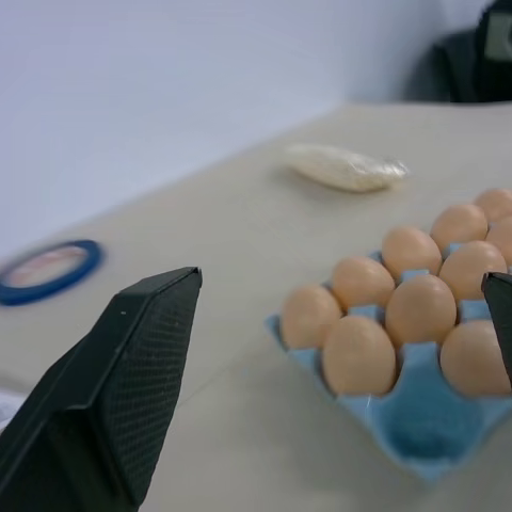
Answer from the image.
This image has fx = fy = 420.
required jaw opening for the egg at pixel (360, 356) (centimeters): 3.8
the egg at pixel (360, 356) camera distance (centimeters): 21.7
